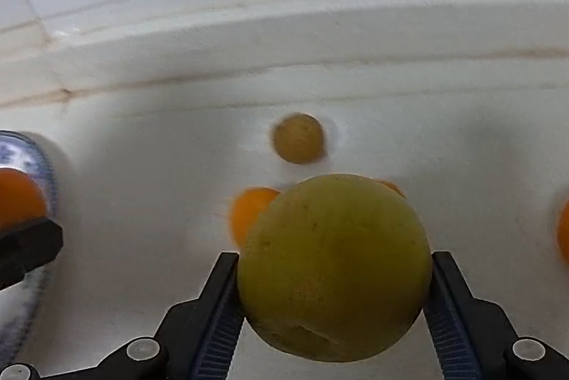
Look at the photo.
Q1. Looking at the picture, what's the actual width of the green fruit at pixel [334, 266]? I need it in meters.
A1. 0.042 meters

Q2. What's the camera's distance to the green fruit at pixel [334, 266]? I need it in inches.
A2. 3.5 inches

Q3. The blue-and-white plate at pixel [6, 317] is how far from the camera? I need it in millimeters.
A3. 181 millimeters

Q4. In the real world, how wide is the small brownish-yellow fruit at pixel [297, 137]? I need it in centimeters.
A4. 2.6 centimeters

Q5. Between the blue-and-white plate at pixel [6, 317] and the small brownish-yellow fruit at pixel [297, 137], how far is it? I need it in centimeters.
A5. 18.8 centimeters

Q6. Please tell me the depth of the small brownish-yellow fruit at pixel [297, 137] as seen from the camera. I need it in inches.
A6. 8.8 inches

